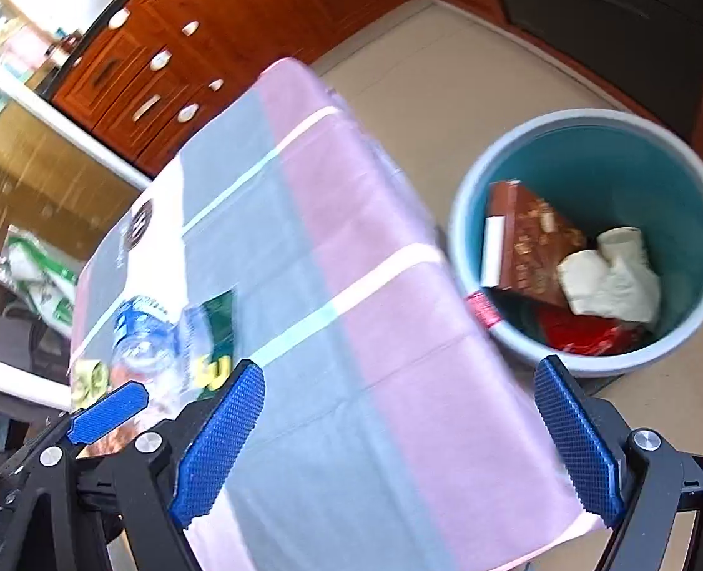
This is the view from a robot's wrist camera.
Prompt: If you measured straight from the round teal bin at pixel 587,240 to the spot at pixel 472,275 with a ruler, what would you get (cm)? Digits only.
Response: 22.1

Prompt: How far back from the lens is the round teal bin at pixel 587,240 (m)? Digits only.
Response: 0.392

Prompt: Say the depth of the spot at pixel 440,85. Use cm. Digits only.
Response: 96.0

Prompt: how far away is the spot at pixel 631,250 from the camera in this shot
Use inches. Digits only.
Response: 12.9

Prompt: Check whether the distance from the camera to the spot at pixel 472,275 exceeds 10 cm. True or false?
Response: true

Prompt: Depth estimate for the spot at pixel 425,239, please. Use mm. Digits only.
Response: 266

